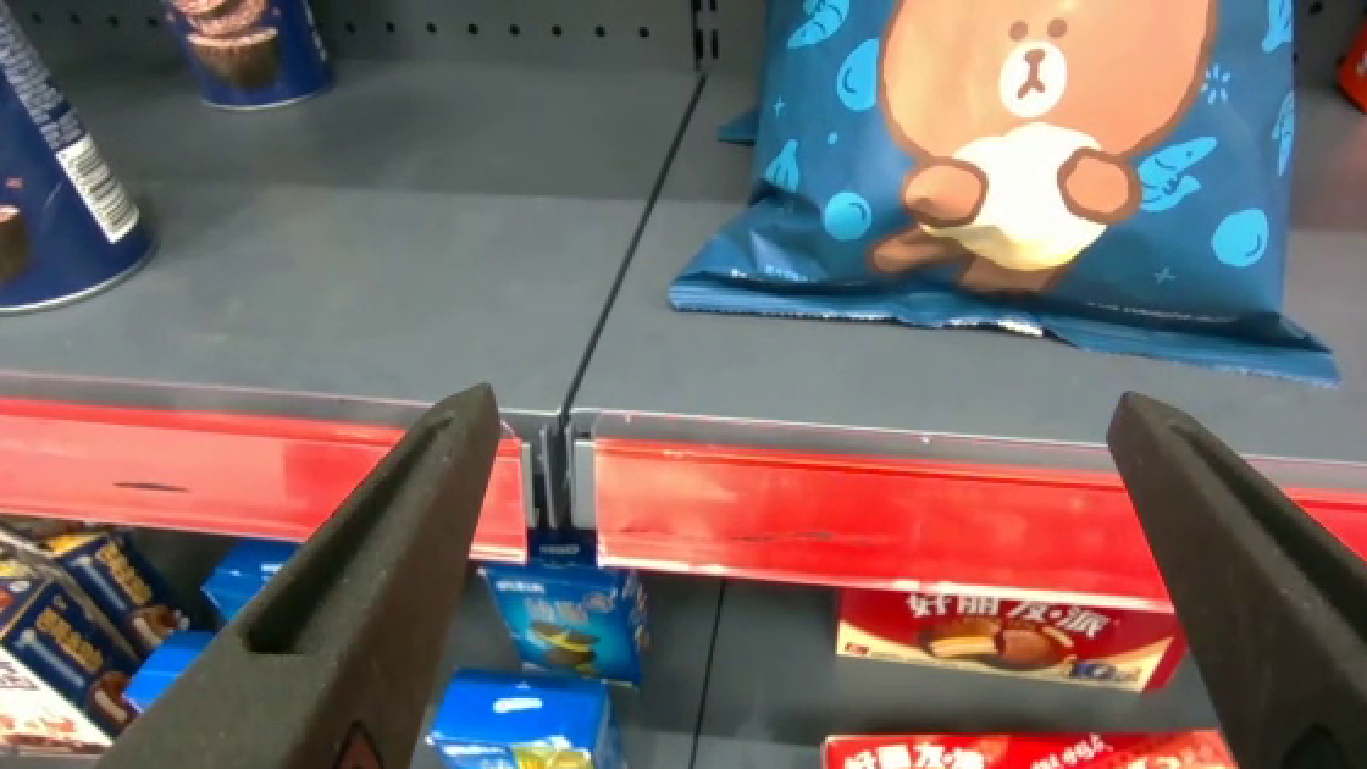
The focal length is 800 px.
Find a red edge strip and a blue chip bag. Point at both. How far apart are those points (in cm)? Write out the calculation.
Red edge strip: at (797, 516), depth: about 24.8 cm
Blue chip bag: at (1026, 150), depth: about 25.1 cm
Gap in the image plane: about 13.7 cm
Depth gap = 25.1 - 24.8 = 0.3 cm
Straight-line distance = sqrt(gap in the image plane^2 + depth gap^2) = sqrt(13.7^2 + 0.3^2) = 13.7 cm
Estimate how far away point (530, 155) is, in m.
0.391
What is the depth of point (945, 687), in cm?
65.0
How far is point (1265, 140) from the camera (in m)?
0.237
